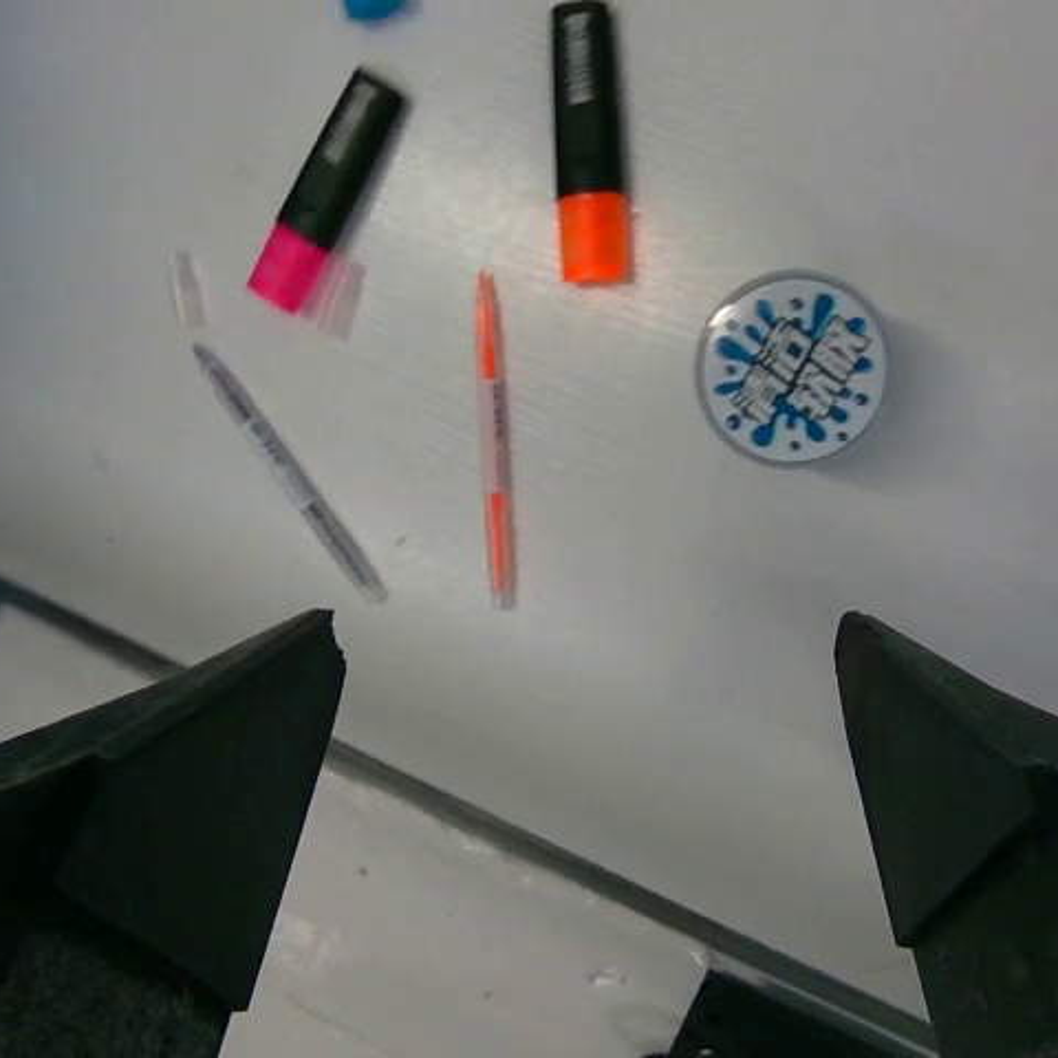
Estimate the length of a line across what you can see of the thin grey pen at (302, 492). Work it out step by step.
True size ≈ 14.7 cm
Endpoints: (195, 344), (381, 601)
Size in pixels = √((381 - 195)² + (601 - 344)²) = 317 px
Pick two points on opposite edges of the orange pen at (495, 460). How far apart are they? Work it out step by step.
True size ≈ 14.6 cm
Endpoints: (485, 272), (504, 608)
Size in pixels = √((504 - 485)² + (608 - 272)²) = 337 px
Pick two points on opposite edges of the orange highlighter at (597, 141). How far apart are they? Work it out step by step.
True size ≈ 2.6 cm
Endpoints: (556, 144), (622, 140)
Size in pixels = √((622 - 556)² + (144 - 140)²) = 66 px
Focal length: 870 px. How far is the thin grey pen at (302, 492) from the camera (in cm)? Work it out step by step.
Depth = focal length × true size / size in pixels = 870 × 14.7 / 317 = 40.3 cm
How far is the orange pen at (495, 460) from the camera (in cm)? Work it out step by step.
Depth = focal length × true size / size in pixels = 870 × 14.6 / 337 = 37.7 cm
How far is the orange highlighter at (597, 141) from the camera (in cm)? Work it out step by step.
Depth = focal length × true size / size in pixels = 870 × 2.6 / 66 = 34.3 cm
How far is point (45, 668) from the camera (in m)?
0.45
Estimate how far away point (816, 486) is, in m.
0.35
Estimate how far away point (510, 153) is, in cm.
35.3
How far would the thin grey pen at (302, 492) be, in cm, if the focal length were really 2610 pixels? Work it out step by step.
Depth = focal length × true size / size in pixels = 2610 × 14.7 / 317 = 121.0 cm
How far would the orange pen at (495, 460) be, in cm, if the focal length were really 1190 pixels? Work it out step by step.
Depth = focal length × true size / size in pixels = 1190 × 14.6 / 337 = 51.6 cm
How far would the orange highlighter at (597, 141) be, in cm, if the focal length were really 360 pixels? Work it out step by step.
Depth = focal length × true size / size in pixels = 360 × 2.6 / 66 = 14.2 cm
